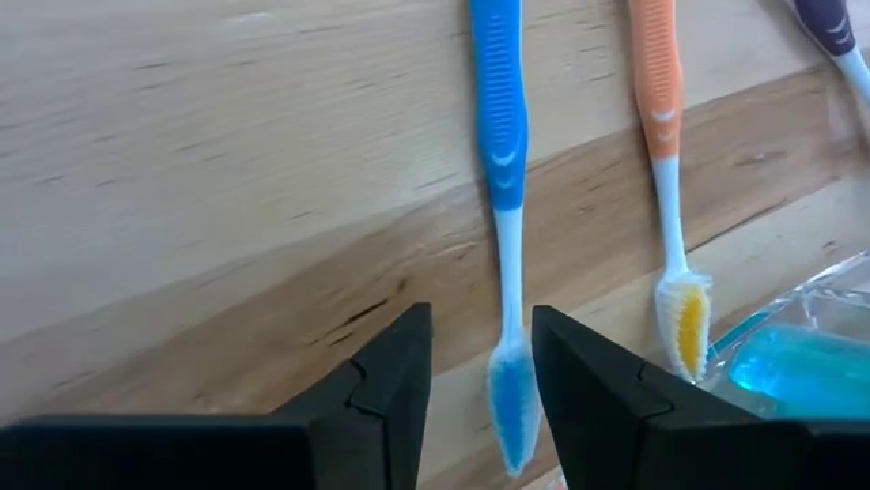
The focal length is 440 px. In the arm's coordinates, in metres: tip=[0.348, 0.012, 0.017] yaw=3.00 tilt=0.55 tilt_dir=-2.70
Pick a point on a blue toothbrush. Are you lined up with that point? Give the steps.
Blue toothbrush: at (503, 217)
Going straight down, the gripper lands at: (469, 321)
Offset right in the picture: about 0.007 m
Offset up in the picture: about 0.027 m
Picture right, in the arm's axes = (cos(yaw), sin(yaw)) = (cos(3.00), sin(3.00)) = (-0.990, 0.141)
Picture up, in the arm's axes = (-sin(yaw), cos(yaw)) = (-0.141, -0.990)
Move = offset right * picture right + offset up * picture up = 0.007 * (-0.990, 0.141) + 0.027 * (-0.141, -0.990) = (-0.011, -0.026) m
New position = tip + move = (0.348, 0.012) + (-0.011, -0.026) = (0.337, -0.014) m
Length of the move = sqrt((-0.011)^2 + (-0.026)^2) = 0.028 m
Lined up (within 0.02 m)? 0.028 >= 0.02, so no
